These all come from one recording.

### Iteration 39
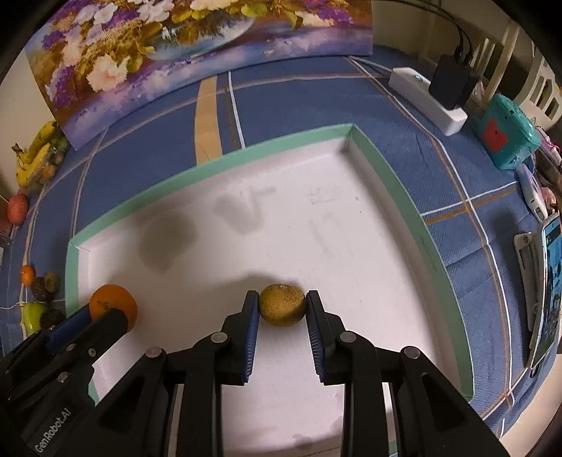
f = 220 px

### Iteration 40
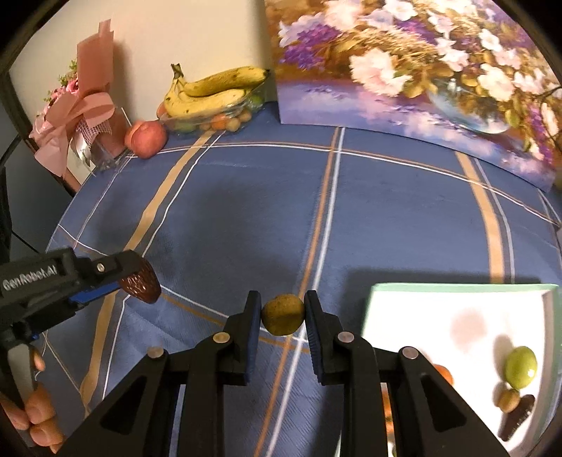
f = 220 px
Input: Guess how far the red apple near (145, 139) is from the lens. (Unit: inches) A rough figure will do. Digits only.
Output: 12
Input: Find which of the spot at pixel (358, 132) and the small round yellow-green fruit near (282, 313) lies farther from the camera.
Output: spot at pixel (358, 132)
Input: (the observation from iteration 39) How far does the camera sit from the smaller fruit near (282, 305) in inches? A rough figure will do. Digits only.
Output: 4
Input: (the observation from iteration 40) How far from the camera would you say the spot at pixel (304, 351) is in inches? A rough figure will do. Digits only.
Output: 6
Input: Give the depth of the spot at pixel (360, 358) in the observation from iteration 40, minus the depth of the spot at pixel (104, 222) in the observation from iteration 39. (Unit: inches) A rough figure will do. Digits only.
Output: -3
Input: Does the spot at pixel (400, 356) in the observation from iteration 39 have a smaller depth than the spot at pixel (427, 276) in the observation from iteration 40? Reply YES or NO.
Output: YES.
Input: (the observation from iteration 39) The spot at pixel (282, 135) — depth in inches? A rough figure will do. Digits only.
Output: 7
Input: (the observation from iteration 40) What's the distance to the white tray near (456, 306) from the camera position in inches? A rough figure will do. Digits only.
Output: 6
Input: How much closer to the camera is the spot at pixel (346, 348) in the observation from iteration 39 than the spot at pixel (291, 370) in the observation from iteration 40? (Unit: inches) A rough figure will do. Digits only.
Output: 3
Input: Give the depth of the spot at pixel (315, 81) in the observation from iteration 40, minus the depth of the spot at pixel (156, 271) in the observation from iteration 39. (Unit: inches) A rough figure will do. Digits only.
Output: 4
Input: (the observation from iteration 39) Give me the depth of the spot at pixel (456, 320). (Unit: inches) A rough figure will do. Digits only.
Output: 4
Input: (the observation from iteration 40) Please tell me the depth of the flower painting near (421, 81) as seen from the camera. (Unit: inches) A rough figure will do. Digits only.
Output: 7
